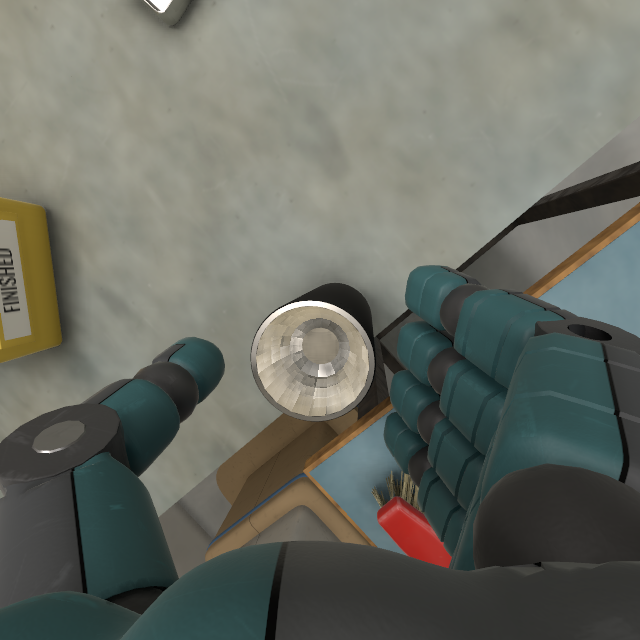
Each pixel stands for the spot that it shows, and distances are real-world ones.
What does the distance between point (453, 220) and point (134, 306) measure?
0.317m

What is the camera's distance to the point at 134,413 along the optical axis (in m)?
0.116

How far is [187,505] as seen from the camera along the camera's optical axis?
1.291 metres

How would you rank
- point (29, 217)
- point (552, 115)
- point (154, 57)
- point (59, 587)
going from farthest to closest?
1. point (29, 217)
2. point (154, 57)
3. point (552, 115)
4. point (59, 587)

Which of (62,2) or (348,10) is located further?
(62,2)

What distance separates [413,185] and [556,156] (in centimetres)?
11.2

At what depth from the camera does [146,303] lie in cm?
33.8

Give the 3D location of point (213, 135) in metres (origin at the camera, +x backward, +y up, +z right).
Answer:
(-0.300, 0.166, -0.096)

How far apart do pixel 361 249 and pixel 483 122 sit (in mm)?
139

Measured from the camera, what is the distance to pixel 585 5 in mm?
248

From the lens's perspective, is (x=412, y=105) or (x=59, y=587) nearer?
(x=59, y=587)

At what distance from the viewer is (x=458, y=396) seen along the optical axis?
123 millimetres

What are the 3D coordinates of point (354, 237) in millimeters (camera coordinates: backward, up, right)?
(-299, 74, 31)

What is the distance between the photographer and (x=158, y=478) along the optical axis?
0.372 meters

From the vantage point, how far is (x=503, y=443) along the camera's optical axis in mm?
57

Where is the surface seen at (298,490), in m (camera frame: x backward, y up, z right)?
(-0.677, -0.347, -0.044)

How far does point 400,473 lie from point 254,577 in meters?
0.340

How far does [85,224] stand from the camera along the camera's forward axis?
332 mm

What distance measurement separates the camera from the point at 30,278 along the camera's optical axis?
0.319 metres

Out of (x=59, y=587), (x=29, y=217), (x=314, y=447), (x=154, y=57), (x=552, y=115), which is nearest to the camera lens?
(x=59, y=587)

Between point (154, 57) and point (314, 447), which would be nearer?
point (154, 57)

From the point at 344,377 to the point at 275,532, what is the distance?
0.607 metres

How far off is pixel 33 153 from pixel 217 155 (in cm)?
19.0
